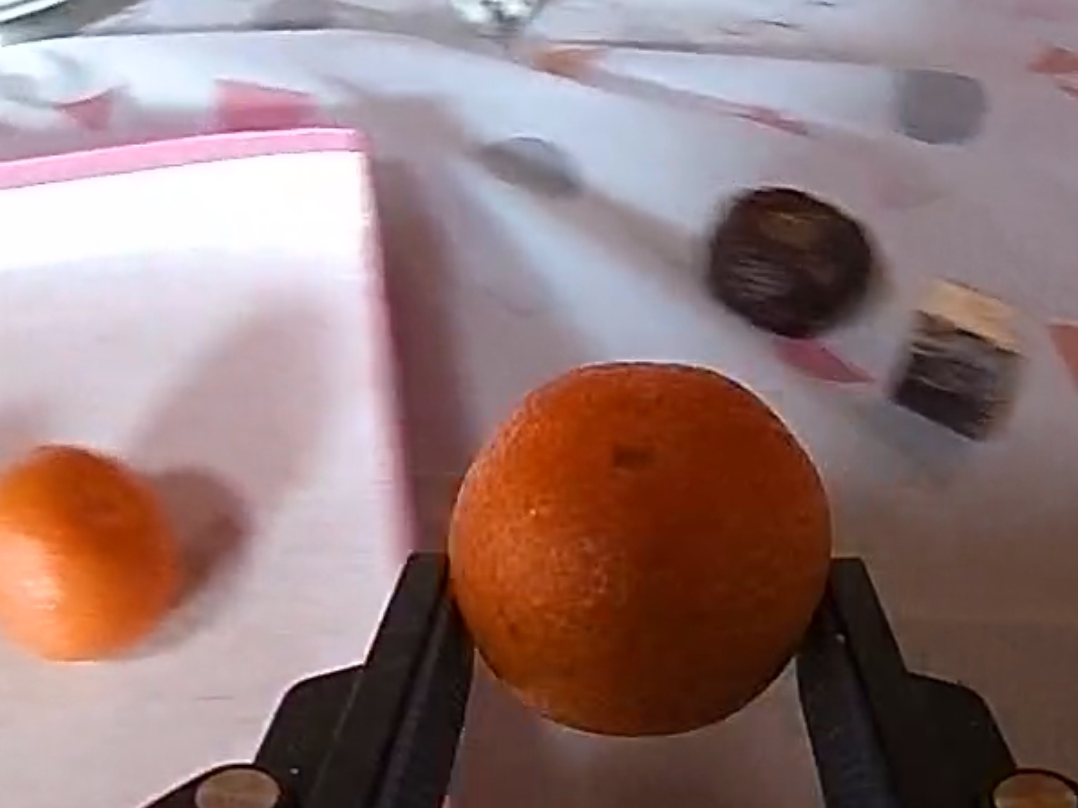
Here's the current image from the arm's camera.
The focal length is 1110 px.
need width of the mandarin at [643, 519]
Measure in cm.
3.8
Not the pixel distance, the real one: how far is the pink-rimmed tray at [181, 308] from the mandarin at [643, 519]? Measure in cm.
19.9
